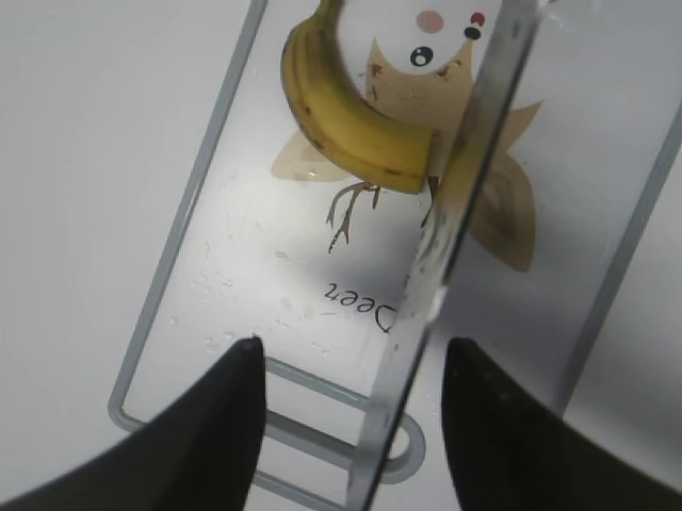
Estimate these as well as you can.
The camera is 27 cm above the tabletop.
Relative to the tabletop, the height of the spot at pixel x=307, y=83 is 3 cm.
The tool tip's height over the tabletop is 16 cm.
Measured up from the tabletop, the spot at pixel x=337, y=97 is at 3 cm.
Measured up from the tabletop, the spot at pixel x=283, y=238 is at 0 cm.
